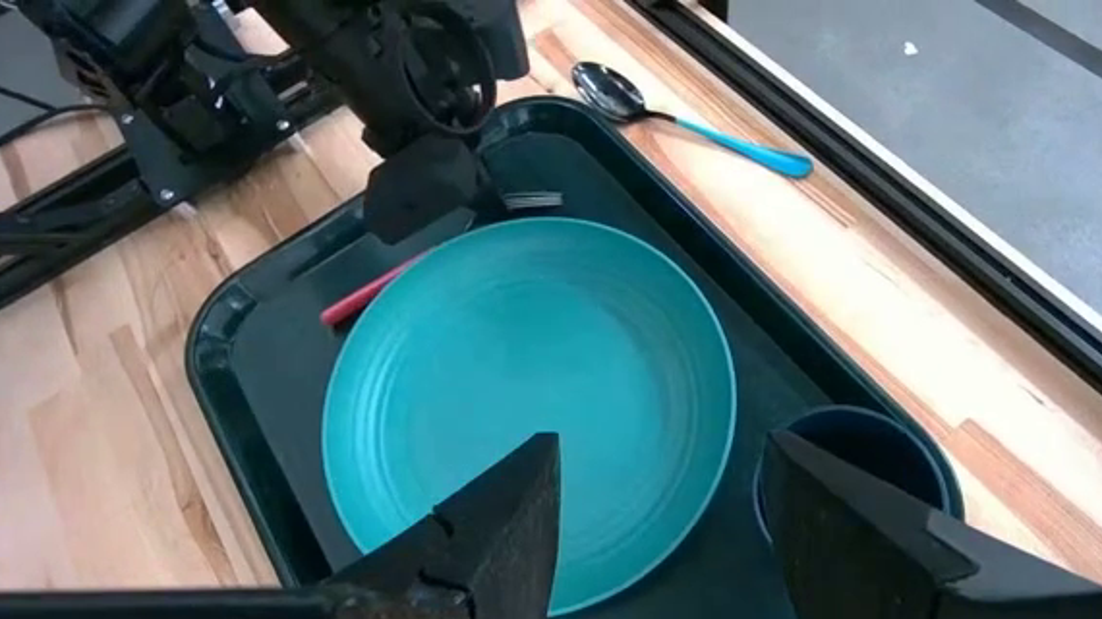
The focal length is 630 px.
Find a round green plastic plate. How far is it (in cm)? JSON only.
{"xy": [544, 331], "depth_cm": 42.8}
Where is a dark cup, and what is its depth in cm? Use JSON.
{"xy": [857, 434], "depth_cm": 31.1}
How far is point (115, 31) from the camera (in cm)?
39.9
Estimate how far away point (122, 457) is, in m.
0.433
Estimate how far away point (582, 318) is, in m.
0.426
